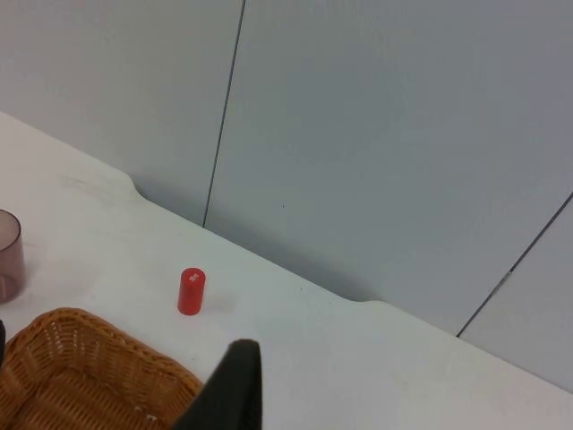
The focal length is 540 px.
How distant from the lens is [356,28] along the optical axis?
1.732 ft

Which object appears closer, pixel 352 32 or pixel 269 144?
pixel 352 32

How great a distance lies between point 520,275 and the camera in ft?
2.060

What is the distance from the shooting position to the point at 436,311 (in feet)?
2.350

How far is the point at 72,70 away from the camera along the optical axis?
2.352 feet

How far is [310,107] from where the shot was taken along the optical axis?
23.70 inches

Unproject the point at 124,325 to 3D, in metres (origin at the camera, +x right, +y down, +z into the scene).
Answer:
(-0.193, 0.114, 0.658)

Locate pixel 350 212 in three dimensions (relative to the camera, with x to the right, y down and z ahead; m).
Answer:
(0.080, -0.022, 0.671)

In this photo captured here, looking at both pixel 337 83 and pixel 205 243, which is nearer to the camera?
pixel 337 83

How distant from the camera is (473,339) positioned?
2.363 feet

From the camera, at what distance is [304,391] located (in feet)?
2.148

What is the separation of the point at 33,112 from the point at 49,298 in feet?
0.985

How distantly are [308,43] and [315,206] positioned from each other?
207mm

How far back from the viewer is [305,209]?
0.697 m

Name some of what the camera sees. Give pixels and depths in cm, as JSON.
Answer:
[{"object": "partition wall", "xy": [375, 133], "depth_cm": 59.0}]

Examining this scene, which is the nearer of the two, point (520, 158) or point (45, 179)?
point (520, 158)

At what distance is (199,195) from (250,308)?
174 millimetres

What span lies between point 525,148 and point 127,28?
0.457 metres
